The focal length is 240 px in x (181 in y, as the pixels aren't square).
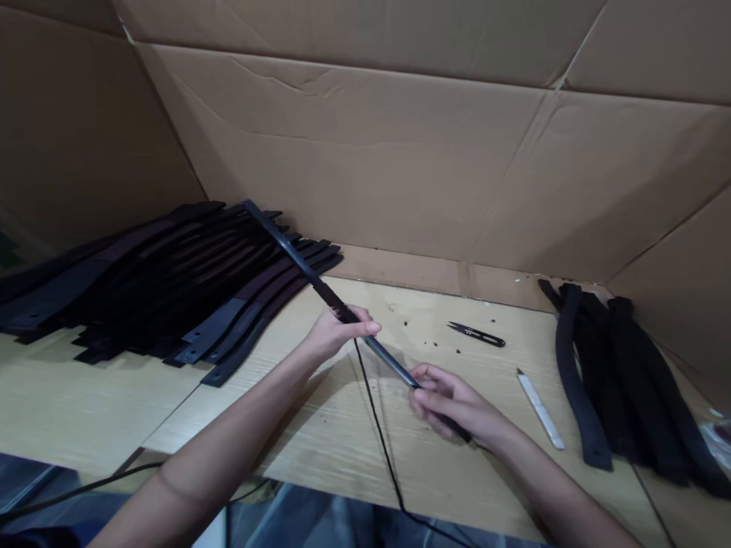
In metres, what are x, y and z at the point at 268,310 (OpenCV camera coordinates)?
(-0.164, 0.083, 0.433)

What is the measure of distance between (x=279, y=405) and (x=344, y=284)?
30.4 centimetres

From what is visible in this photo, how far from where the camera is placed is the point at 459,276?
563mm

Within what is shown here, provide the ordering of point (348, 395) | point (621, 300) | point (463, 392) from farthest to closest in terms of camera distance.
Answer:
point (621, 300), point (348, 395), point (463, 392)

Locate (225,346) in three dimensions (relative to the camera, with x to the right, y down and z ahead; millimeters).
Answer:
(-199, 138, 368)

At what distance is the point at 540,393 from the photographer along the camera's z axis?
1.037 feet

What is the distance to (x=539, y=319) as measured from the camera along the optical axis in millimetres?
449

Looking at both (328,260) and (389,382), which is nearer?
(389,382)

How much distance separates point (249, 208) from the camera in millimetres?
251

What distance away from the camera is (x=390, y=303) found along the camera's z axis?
473 millimetres

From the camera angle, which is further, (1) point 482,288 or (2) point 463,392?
(1) point 482,288

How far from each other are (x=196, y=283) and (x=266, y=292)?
10.2cm

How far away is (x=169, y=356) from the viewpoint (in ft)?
1.18

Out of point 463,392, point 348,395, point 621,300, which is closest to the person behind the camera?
point 463,392

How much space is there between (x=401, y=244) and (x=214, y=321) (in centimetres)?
44.0

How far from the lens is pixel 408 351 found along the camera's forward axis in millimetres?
380

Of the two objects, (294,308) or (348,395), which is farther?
(294,308)

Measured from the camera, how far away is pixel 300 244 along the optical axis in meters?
0.59

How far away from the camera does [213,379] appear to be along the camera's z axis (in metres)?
0.34

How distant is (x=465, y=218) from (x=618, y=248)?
356mm

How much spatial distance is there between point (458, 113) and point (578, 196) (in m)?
0.31

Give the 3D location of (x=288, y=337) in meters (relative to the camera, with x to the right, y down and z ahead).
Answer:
(-0.127, 0.140, 0.415)

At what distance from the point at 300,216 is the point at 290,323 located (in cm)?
36.7
